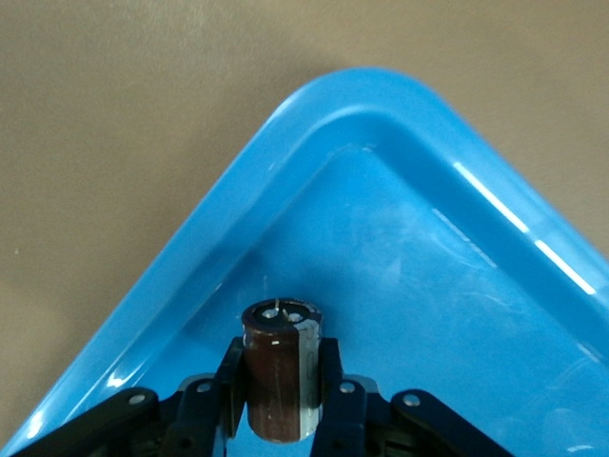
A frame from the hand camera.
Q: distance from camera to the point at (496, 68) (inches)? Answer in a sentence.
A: The range from the camera to the point at (496, 68) is 5.4 in.
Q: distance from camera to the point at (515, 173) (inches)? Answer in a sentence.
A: The range from the camera to the point at (515, 173) is 4.6 in.
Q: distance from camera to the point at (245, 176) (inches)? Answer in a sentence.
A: The range from the camera to the point at (245, 176) is 4.7 in.
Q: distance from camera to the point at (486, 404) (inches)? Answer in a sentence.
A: The range from the camera to the point at (486, 404) is 6.6 in.
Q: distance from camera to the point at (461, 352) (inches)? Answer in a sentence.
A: The range from the camera to the point at (461, 352) is 6.4 in.
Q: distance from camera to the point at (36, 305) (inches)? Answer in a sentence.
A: The range from the camera to the point at (36, 305) is 6.7 in.
